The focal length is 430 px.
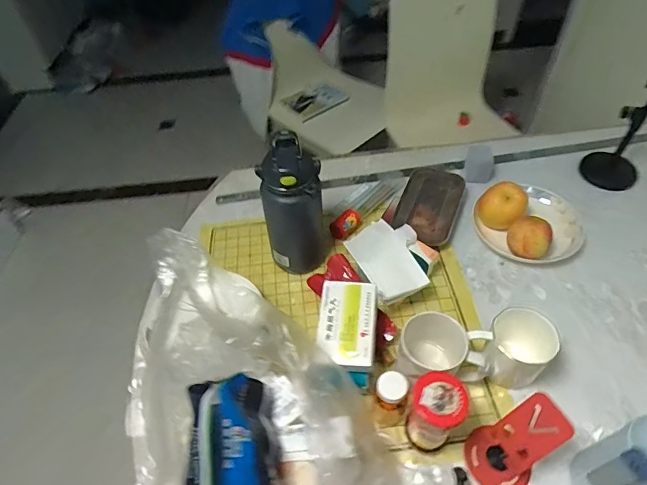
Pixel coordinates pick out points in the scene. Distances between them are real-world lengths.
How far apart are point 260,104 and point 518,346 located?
4.916 feet

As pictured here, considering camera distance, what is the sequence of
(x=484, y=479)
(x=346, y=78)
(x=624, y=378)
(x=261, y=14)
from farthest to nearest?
(x=346, y=78), (x=261, y=14), (x=624, y=378), (x=484, y=479)

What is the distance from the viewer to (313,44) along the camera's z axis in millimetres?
1775

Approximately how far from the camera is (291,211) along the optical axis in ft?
2.306

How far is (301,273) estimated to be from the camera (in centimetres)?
80.3

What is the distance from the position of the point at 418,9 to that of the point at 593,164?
872 millimetres

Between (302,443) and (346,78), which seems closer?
(302,443)

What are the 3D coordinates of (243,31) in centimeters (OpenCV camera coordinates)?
(-30.5, -80.3, 161.9)

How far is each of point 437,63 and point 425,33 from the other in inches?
4.63

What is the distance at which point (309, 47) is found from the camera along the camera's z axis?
1749 millimetres

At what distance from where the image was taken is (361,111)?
1733mm

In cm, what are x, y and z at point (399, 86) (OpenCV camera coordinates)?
(28.4, -58.6, 160.1)

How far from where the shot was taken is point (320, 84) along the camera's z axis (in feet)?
6.008

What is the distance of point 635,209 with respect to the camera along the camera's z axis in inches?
34.27

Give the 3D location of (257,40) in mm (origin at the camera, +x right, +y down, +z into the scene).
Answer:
(-254, -774, 1627)

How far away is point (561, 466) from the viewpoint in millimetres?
579

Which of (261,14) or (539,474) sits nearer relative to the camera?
(539,474)

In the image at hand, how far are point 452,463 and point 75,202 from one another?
2.006 m

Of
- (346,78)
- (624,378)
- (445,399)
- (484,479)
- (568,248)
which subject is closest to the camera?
(445,399)

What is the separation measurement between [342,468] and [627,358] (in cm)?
49.8

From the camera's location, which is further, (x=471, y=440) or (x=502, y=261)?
(x=502, y=261)

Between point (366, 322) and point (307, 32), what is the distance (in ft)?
4.886

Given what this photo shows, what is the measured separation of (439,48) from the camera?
5.074ft
